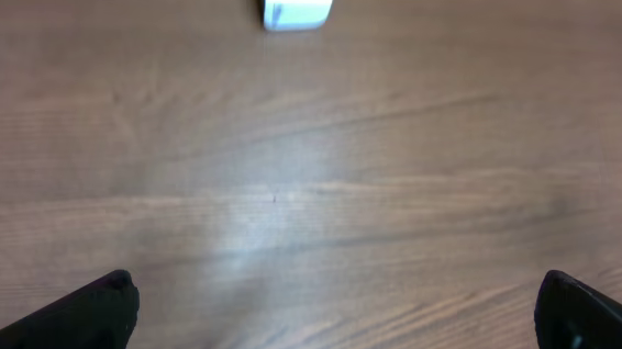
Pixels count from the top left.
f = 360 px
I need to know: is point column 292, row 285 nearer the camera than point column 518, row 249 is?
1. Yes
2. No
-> 1
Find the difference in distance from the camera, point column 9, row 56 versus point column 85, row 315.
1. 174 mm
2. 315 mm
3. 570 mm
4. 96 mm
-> 2
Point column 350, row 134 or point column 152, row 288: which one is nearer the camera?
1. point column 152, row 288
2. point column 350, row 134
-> 1
